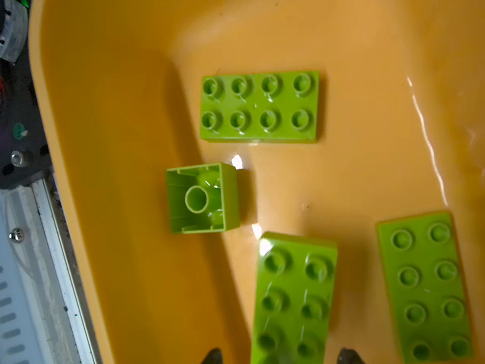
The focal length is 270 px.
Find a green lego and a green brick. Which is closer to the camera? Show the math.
Green lego: at (296, 260), depth ≈ 11.7 cm
Green brick: at (263, 107), depth ≈ 13.9 cm
Depths: 11.7 < 13.9
Closer: green lego
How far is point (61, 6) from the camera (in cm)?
10.4
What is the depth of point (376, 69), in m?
0.13
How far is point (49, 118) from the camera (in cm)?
10.2
